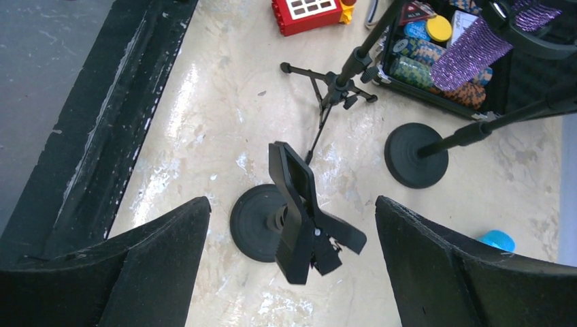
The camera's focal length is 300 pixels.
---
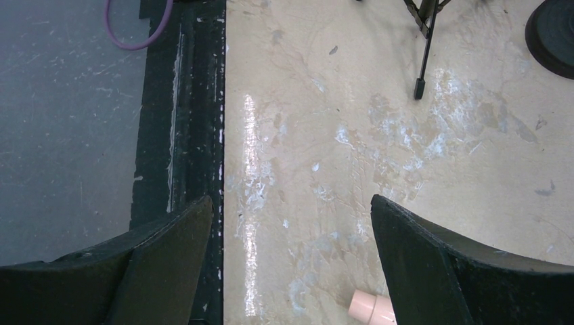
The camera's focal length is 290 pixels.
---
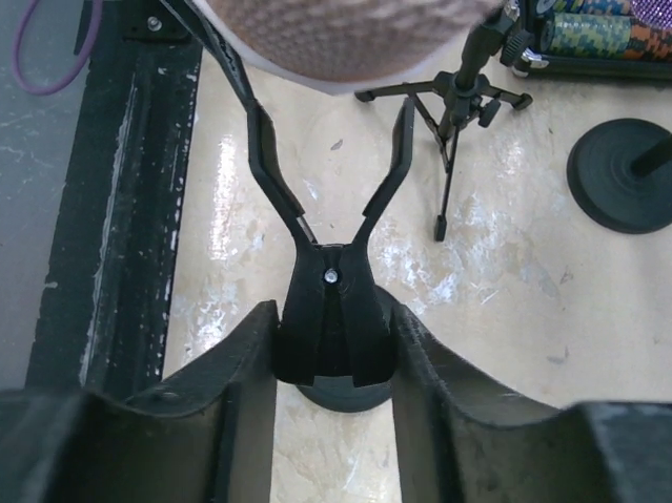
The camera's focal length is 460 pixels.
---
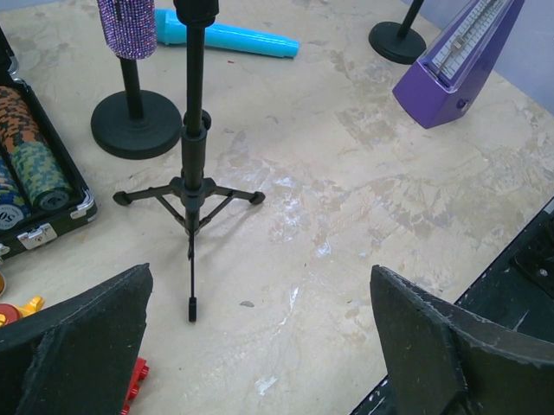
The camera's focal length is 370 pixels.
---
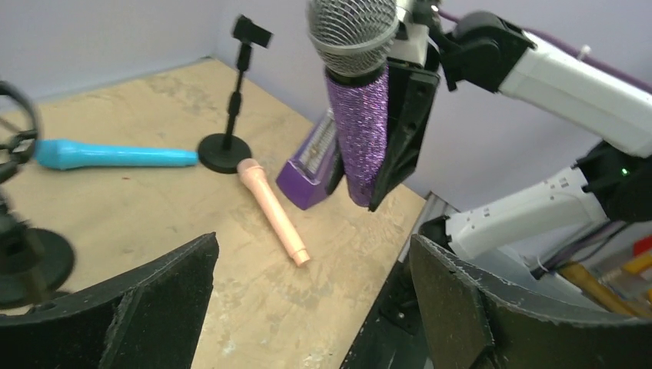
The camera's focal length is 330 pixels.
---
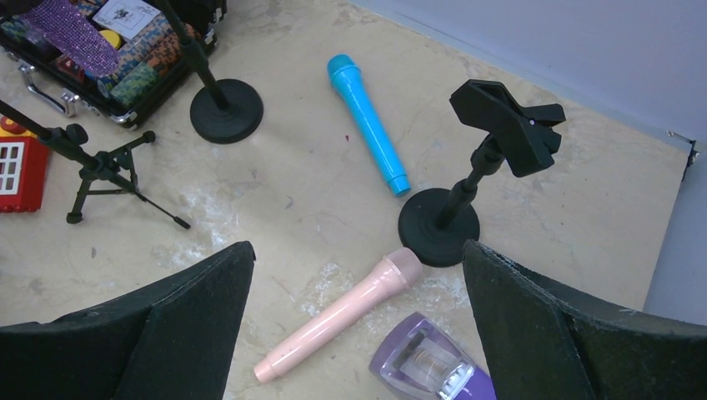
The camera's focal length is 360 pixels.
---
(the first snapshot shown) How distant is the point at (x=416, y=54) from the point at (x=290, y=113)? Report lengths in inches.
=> roughly 9.0 in
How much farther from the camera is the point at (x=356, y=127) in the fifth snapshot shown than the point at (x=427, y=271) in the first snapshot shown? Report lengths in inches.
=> 5.7 in
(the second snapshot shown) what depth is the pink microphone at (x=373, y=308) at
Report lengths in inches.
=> roughly 10.4 in
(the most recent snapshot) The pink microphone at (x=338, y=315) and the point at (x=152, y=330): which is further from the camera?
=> the pink microphone at (x=338, y=315)
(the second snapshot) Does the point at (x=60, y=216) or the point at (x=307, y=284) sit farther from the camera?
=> the point at (x=60, y=216)
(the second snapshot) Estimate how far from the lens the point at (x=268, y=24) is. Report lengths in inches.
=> roughly 15.3 in
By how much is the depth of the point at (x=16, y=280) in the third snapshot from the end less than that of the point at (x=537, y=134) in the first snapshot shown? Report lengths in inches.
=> 7.6 in
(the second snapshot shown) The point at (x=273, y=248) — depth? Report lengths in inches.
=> roughly 12.5 in
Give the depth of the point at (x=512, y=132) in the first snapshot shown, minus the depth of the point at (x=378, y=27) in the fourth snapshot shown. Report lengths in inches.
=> -6.2 in
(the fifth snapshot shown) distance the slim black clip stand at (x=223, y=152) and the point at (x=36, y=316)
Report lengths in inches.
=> roughly 24.9 in
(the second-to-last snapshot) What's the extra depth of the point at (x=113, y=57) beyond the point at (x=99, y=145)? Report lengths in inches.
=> roughly 6.3 in
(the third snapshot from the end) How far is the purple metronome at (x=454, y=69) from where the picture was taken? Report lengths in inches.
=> roughly 20.9 in
